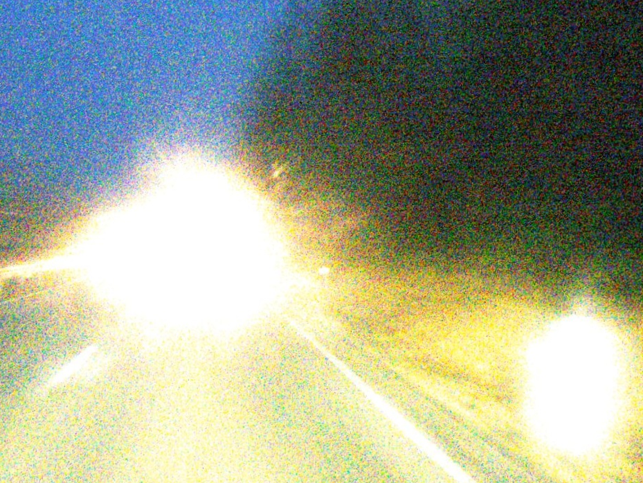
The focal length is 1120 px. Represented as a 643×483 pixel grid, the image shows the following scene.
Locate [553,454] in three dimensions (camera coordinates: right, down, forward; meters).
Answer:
(1.77, 1.55, 8.72)

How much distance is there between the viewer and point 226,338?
18.5 metres

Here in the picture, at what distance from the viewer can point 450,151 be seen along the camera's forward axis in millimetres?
33115

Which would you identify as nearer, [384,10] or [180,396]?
[180,396]

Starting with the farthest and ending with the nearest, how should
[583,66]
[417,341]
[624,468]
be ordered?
1. [583,66]
2. [417,341]
3. [624,468]

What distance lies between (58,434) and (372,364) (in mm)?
6507

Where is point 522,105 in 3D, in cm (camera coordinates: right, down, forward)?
(439, -284, 2497)

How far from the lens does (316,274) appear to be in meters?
40.5

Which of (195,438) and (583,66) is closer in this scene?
(195,438)

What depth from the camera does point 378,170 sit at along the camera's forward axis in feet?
146

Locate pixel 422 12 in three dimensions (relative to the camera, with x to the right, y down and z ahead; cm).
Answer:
(245, -533, 2763)

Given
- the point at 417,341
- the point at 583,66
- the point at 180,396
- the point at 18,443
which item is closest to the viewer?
the point at 18,443

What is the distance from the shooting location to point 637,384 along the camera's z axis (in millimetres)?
9931

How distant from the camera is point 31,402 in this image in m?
10.3

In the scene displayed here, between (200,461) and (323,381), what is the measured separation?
185 inches

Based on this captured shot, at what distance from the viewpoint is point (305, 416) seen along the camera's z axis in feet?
32.8

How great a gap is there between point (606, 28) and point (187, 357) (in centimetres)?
985

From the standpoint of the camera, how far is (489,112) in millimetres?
28109

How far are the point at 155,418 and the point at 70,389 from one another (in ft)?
7.70

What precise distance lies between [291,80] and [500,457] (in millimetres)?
36534

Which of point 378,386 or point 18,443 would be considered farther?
point 378,386

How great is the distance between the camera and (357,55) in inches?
1236

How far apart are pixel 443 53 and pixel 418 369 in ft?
63.7
